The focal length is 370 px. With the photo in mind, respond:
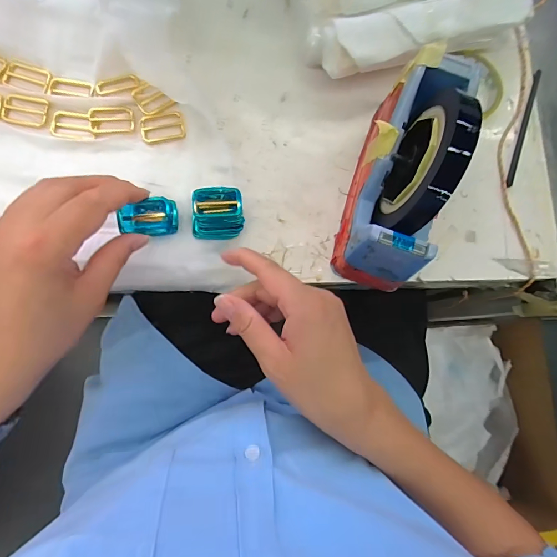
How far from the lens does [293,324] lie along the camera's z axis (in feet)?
0.865

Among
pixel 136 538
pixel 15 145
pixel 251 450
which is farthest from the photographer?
pixel 15 145

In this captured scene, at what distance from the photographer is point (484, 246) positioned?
391 millimetres

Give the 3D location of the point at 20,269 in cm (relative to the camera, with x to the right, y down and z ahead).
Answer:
(-15.9, -0.5, 22.6)

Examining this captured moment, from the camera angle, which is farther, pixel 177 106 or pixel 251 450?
pixel 177 106

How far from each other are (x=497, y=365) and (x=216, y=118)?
831 mm

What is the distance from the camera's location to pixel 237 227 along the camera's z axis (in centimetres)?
35.5

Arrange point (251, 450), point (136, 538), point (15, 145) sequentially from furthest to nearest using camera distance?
point (15, 145), point (251, 450), point (136, 538)

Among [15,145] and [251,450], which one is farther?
[15,145]

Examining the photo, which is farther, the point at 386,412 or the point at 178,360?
the point at 178,360

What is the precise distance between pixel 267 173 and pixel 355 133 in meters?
0.111

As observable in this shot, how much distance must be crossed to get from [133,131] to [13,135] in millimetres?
115

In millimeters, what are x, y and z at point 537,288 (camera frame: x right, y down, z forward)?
(285, 11, 404)

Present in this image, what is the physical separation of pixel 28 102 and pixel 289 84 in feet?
0.888

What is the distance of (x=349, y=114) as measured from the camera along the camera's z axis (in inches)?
16.10

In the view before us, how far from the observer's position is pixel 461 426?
0.835 m

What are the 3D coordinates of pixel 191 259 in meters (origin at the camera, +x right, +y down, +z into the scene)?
(-0.084, -0.018, 0.351)

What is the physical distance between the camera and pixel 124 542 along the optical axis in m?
0.180

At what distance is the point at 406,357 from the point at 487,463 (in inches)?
20.73

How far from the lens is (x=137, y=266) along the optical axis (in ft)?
1.099

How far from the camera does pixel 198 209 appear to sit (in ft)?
1.107

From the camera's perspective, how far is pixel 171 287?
1.151ft

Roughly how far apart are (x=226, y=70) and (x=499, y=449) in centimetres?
96.0
